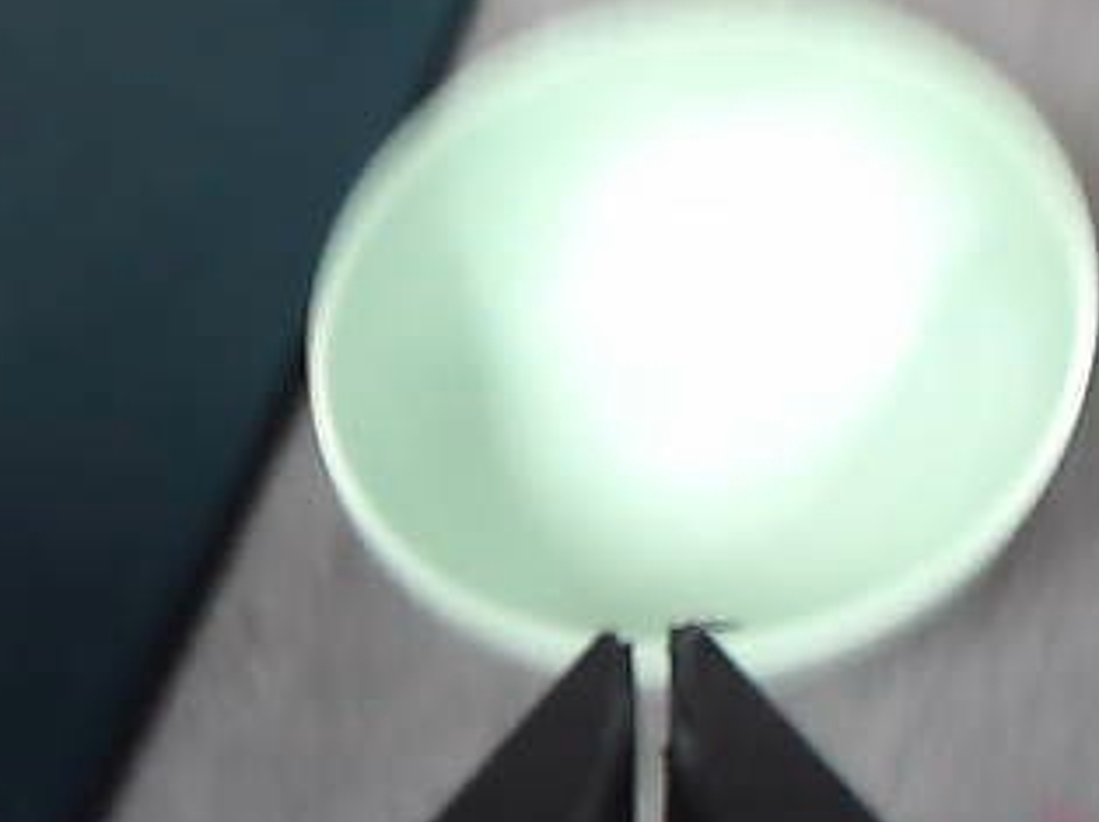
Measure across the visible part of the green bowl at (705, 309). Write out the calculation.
Physical size ≈ 13.4 cm
Edges: (313, 330), (1093, 330)
Apparent size = 1093 - 313 = 780 px
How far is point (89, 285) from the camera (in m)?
0.36
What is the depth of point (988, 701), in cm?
28.2
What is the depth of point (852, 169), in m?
0.32
